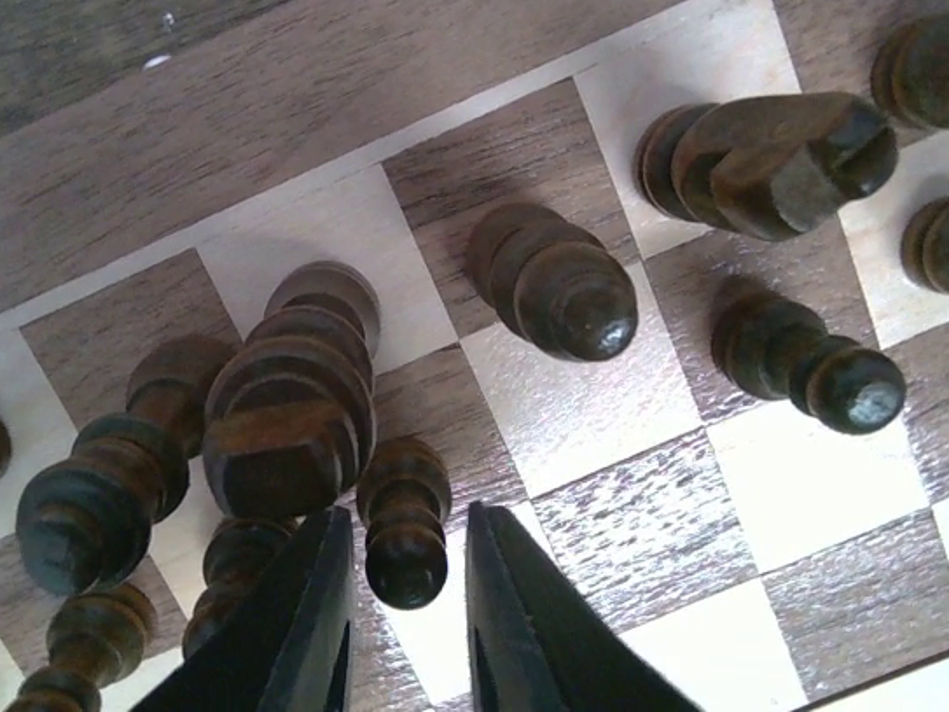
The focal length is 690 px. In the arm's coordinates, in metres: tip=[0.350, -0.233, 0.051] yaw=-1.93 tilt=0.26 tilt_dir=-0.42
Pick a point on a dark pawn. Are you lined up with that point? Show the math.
Dark pawn: pixel (775, 349)
Going straight down, the gripper lands at: (411, 547)
Error right in the picture ≈ 0.051 m
Error up in the picture ≈ 0.027 m
Picture right, in the arm's axes = (cos(yaw), sin(yaw)) = (cos(-1.93), sin(-1.93)) = (-0.352, -0.936)
Picture up, in the arm's axes = (-sin(yaw), cos(yaw)) = (0.936, -0.352)
Move = error right × picture right + error up × picture up = 0.051 × (-0.352, -0.936) + 0.027 × (0.936, -0.352) = (0.007, -0.057) m
New position = tip + move = (0.350, -0.233) + (0.007, -0.057) = (0.357, -0.290) m
Length of the move = √(0.007² + (-0.057)²) = 0.057 m
Lined up (within 0.02 m)? 0.057 ≥ 0.02, so no
